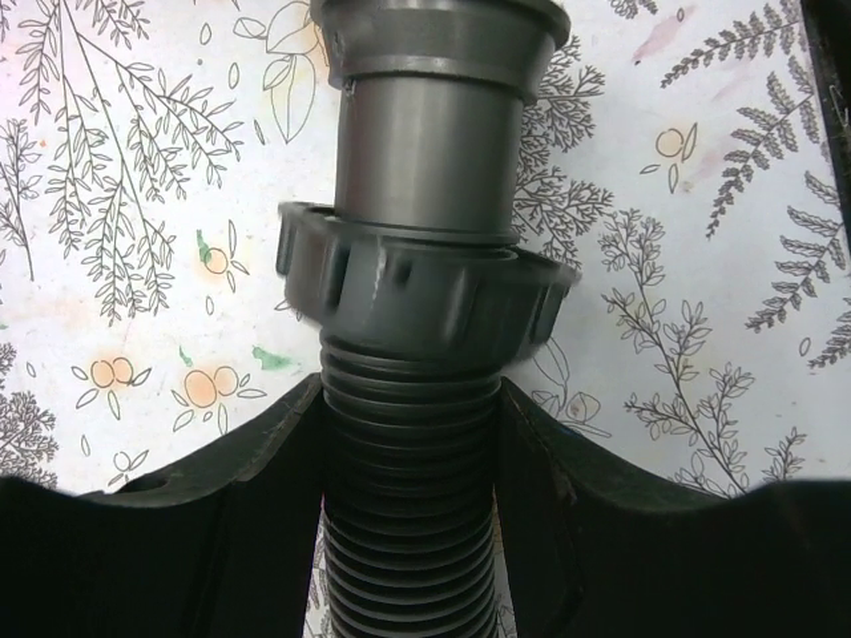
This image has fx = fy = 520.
end effector tip to the black ribbed hose @ (408, 488) distance (m): 0.040
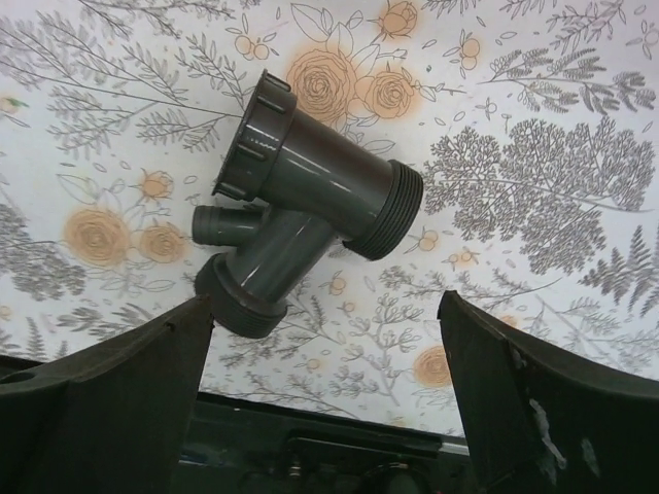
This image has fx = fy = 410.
end effector tip to the dark grey T-shaped fitting @ (327, 189) distance (m): 0.069
